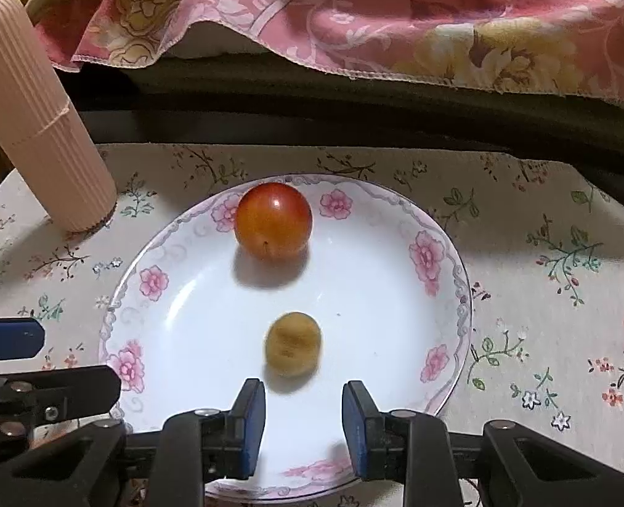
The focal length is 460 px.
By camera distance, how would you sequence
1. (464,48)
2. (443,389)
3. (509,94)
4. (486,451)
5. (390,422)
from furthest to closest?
1. (509,94)
2. (464,48)
3. (443,389)
4. (390,422)
5. (486,451)

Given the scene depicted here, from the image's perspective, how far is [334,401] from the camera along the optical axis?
0.203 m

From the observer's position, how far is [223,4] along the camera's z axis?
21.5 centimetres

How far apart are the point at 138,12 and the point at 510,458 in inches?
12.92

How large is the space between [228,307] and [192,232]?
5.1cm

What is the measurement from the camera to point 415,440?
0.084 m

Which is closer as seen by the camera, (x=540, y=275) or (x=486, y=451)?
(x=486, y=451)

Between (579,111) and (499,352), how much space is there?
0.142 meters

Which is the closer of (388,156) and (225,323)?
(225,323)

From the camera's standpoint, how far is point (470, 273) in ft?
0.795

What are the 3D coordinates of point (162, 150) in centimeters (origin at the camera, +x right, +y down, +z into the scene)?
(-11.7, -8.3, 34.5)

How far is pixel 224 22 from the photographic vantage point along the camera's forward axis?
0.214 m

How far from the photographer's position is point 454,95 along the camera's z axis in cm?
24.3

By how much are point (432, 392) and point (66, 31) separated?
0.367 metres

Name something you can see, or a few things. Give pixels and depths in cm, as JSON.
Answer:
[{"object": "white plate", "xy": [360, 289], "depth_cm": 24.1}, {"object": "small tan fruit", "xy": [293, 344], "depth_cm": 20.3}, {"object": "round red-orange fruit", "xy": [275, 222], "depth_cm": 22.9}]

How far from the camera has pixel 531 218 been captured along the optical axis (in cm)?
24.4

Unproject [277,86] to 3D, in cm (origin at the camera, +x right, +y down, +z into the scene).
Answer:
(-2.3, -11.3, 29.6)

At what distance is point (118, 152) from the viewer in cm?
36.4
